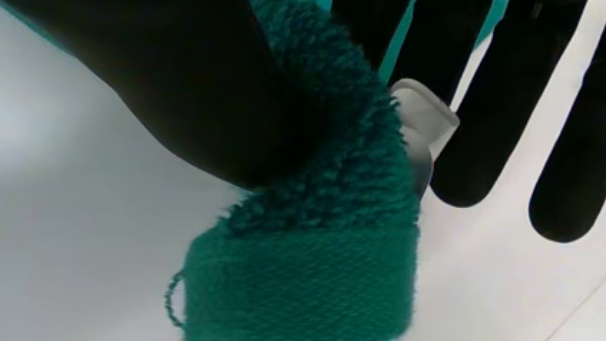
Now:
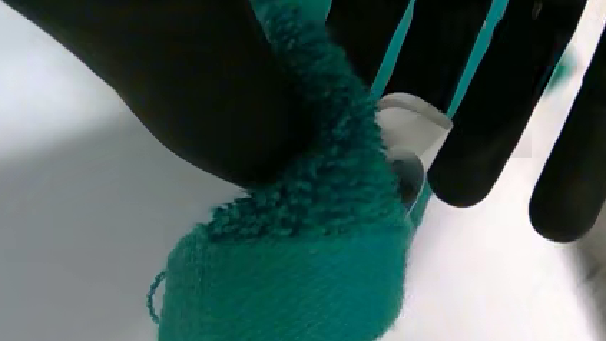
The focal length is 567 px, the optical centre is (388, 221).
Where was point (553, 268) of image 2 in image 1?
hidden
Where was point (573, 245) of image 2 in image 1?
out of view
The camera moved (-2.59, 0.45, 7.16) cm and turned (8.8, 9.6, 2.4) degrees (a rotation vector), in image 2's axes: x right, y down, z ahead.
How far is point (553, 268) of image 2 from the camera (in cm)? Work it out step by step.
In image 1: hidden, so can't triangulate
Depth by eye ~ 31.4 cm
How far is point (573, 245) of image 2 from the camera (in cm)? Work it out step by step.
In image 1: out of view, so can't triangulate
Depth by eye ~ 33.3 cm
